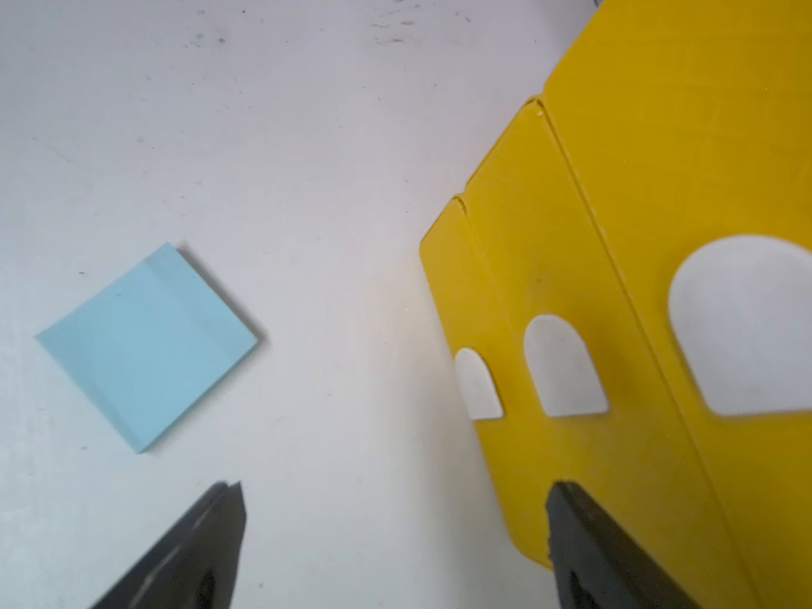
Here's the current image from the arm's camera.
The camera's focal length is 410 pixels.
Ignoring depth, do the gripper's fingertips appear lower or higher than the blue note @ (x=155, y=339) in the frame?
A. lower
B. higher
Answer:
A.
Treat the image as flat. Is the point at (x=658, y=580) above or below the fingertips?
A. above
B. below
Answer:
B.
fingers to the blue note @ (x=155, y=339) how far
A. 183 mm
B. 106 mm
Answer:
A.
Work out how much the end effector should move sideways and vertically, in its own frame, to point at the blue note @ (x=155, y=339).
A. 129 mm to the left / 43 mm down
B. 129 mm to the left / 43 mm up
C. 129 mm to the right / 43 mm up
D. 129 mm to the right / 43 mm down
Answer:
A.
